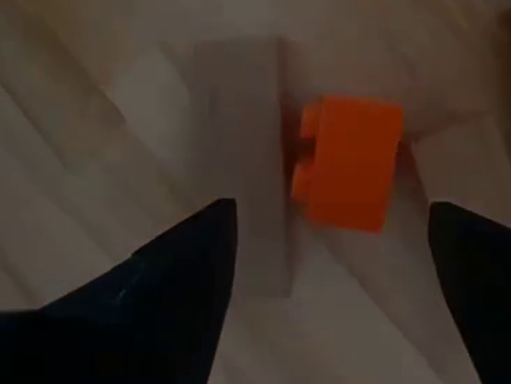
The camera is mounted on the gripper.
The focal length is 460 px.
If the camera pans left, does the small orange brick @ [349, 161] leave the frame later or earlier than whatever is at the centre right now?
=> earlier
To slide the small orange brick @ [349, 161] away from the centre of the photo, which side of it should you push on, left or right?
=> left
